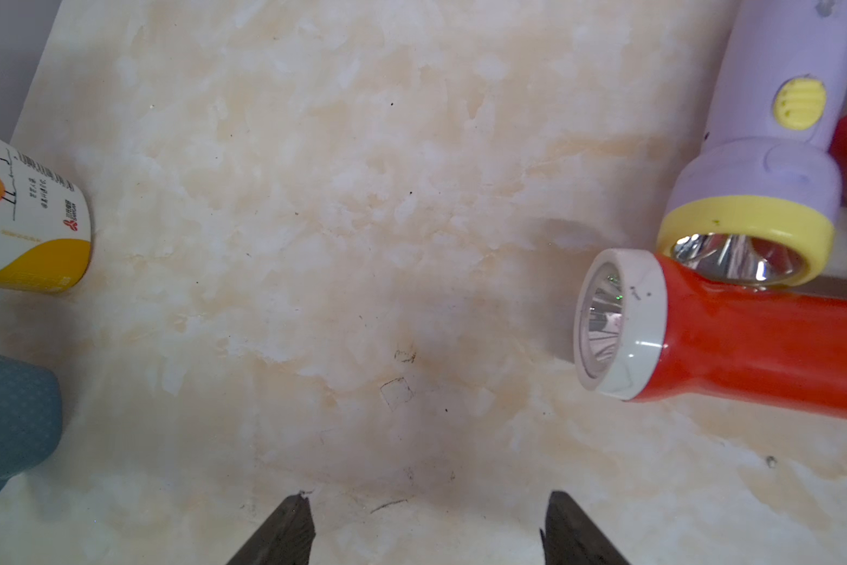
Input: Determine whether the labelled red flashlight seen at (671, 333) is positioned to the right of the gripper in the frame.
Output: yes
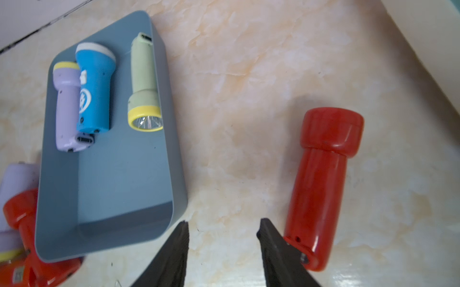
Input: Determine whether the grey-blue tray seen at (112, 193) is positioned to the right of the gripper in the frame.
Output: no
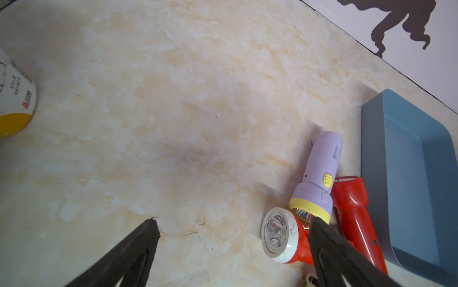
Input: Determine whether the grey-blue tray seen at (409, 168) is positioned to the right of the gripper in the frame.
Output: yes
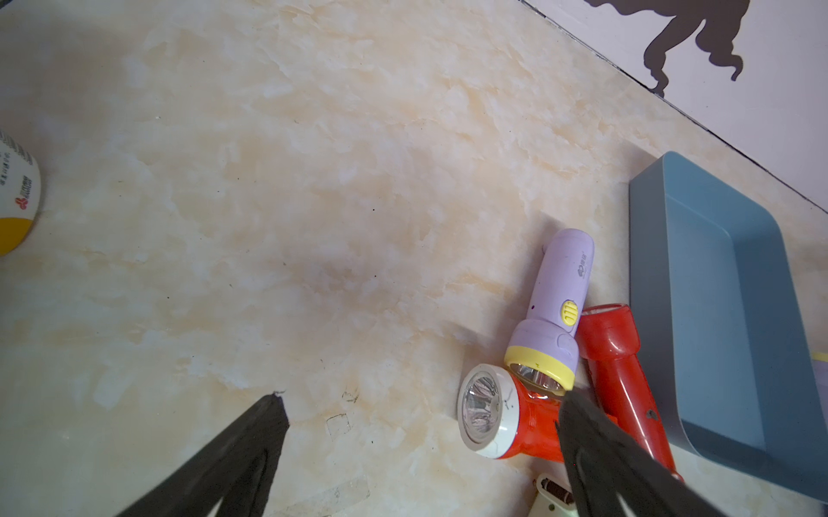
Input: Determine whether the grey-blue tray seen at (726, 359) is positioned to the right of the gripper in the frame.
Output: yes
